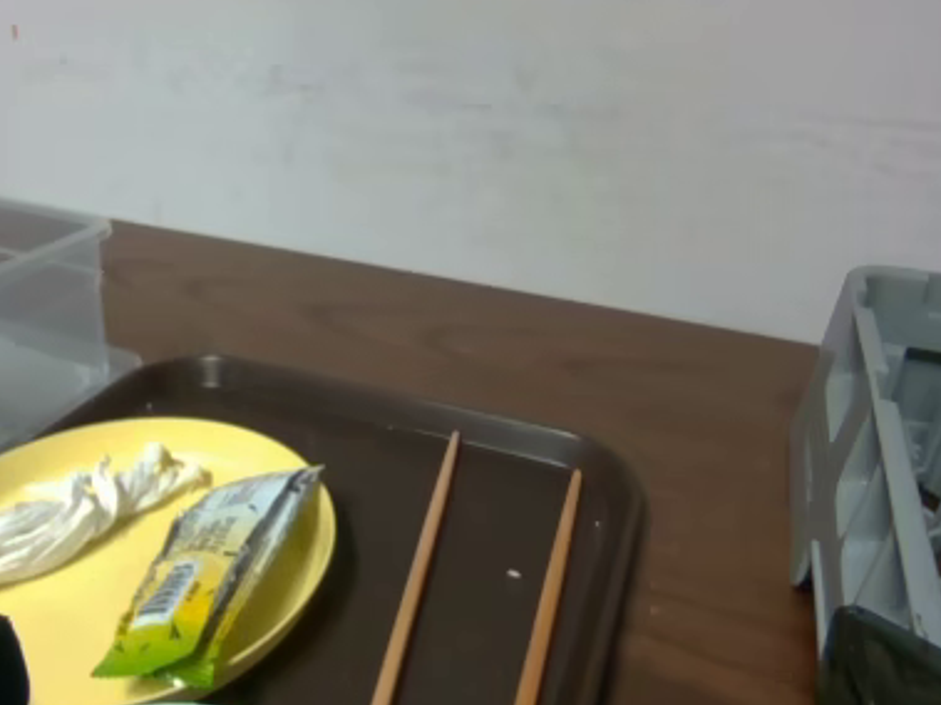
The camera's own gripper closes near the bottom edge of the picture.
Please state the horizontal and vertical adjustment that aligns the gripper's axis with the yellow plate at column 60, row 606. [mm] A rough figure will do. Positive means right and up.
-142, -146

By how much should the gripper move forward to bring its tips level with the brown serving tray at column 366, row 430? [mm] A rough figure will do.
330

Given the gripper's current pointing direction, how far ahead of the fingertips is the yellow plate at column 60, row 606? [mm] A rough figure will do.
189

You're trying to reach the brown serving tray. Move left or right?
left

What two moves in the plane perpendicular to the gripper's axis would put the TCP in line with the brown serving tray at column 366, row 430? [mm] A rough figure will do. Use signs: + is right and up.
-24, -138

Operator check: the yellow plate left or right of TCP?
left

